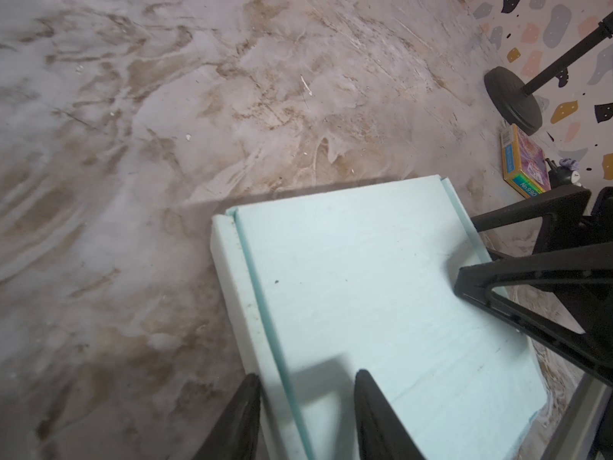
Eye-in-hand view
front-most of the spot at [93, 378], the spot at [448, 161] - The spot at [93, 378]
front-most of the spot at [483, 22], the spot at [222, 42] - The spot at [222, 42]
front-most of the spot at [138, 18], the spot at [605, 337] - The spot at [605, 337]
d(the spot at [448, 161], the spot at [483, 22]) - 20.1 in
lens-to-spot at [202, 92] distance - 6.6 in
